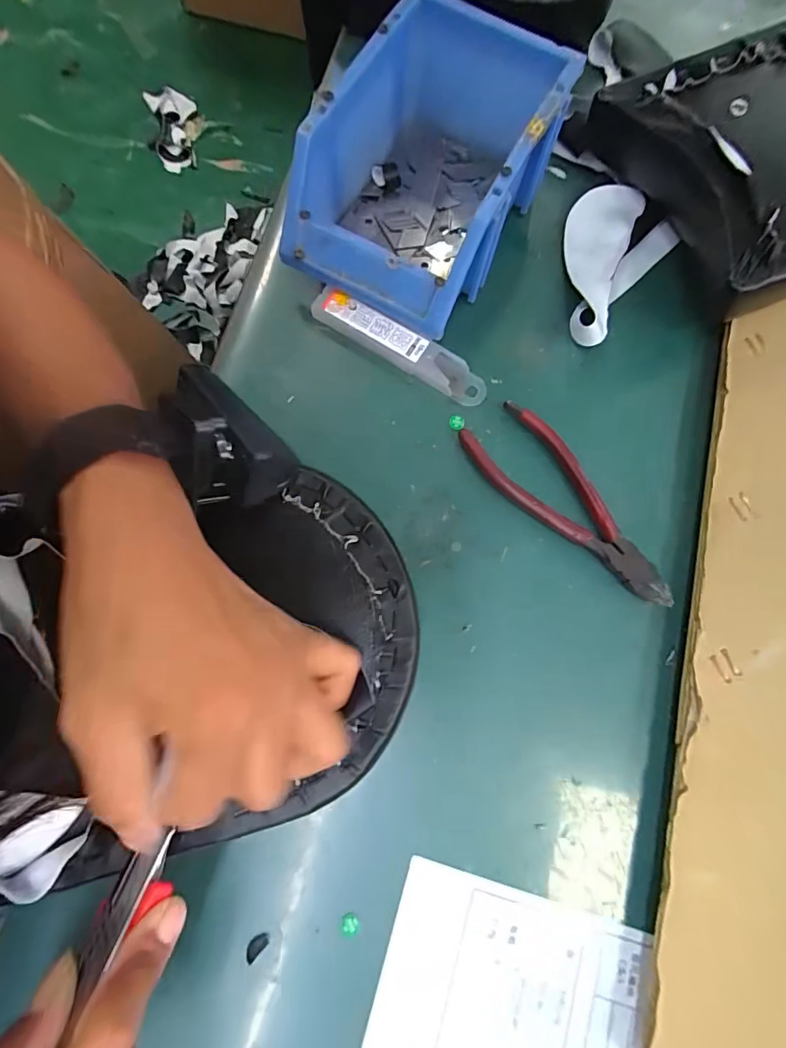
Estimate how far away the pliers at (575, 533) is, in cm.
28.6
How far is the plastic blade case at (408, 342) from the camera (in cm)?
30.9
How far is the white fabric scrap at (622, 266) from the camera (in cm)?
32.6
